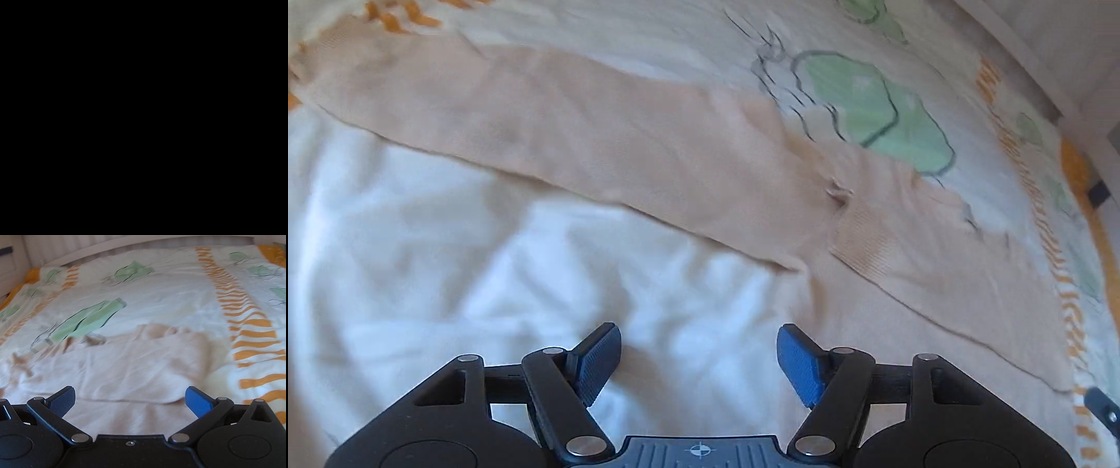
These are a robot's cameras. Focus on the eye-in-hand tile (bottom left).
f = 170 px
Say the depth of the surface at <170, 400>. I need it in mm. Tell me briefly.
It's 186 mm away.
Is the bedcover near <163, 290> nearer the camera than the rail near <152, 238>, or is it the reverse? Tell me briefly.
the bedcover
From where the camera stands, is the surface at <17, 255> or the surface at <270, 339> closer? Tell me briefly.
I'd say the surface at <270, 339>.
Of the surface at <266, 283> and the surface at <66, 260>, which is a longer way from the camera? Tell me briefly.
That would be the surface at <66, 260>.
please estimate depth for the surface at <120, 251>
I need it in mm. Tell me briefly.
Roughly 1043 mm.
How far does the camera sit from the surface at <116, 294>? I need it in mm. Tell me briefly.
Close to 615 mm.
